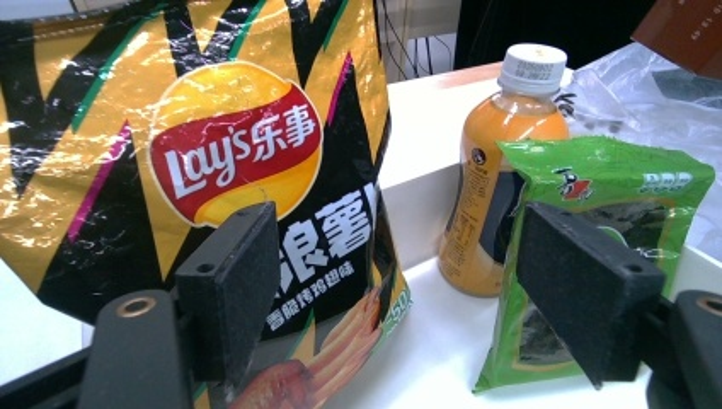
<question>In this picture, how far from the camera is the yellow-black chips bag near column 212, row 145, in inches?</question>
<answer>4.7 in</answer>
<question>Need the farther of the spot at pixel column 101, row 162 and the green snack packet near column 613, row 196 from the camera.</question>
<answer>the green snack packet near column 613, row 196</answer>
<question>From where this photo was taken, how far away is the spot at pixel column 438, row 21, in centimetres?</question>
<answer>167.2 cm</answer>
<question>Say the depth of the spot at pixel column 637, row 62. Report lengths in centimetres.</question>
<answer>24.8 cm</answer>
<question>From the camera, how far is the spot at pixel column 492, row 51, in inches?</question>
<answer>58.9 in</answer>
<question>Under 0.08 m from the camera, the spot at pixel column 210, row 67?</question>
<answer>no</answer>
